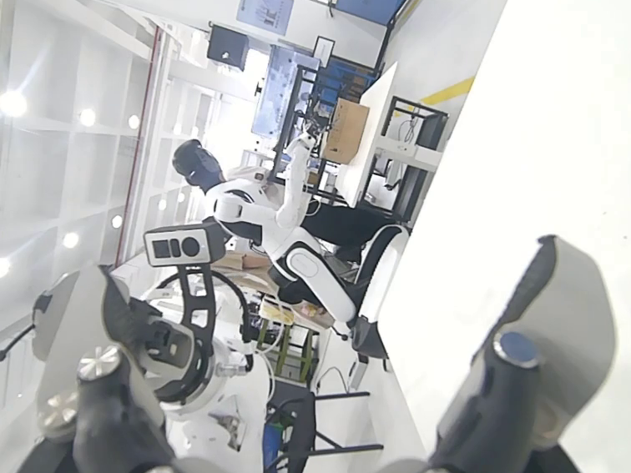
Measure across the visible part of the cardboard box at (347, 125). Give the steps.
Physical span ≈ 29.1 cm
Edges: (336, 163), (354, 103)
Span in pixels = √((354 − 336)² + (163 − 103)²) = 63 px
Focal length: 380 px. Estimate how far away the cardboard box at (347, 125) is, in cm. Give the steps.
Distance from the camera = focal length × physical span ÷ span in pixels = 380 × 29.1 ÷ 63 = 175.5 cm
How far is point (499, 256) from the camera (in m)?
0.384
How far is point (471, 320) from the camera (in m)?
0.400
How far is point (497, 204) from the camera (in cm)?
41.3
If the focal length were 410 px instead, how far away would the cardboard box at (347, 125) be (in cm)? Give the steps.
Distance from the camera = focal length × physical span ÷ span in pixels = 410 × 29.1 ÷ 63 = 189.4 cm
